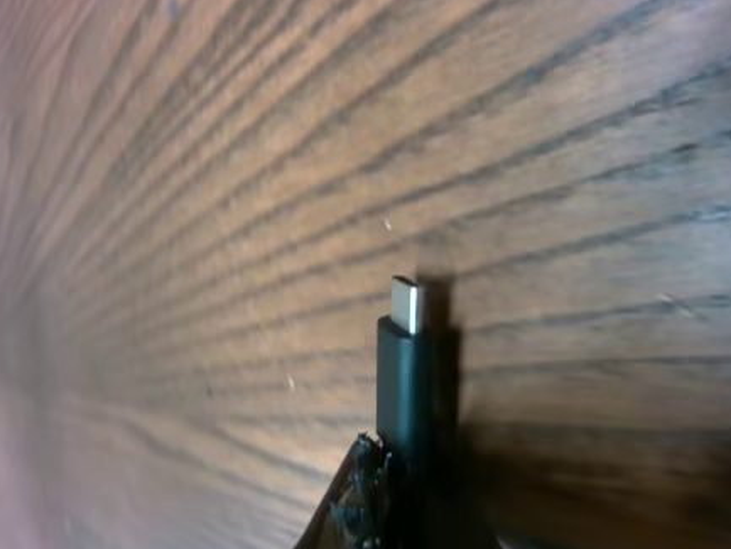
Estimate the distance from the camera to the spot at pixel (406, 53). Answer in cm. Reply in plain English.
Estimated at 8.4 centimetres.

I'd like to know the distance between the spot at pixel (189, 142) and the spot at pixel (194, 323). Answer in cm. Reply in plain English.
approx 4.9 centimetres

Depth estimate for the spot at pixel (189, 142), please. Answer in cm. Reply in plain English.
Maybe 13.7 centimetres.

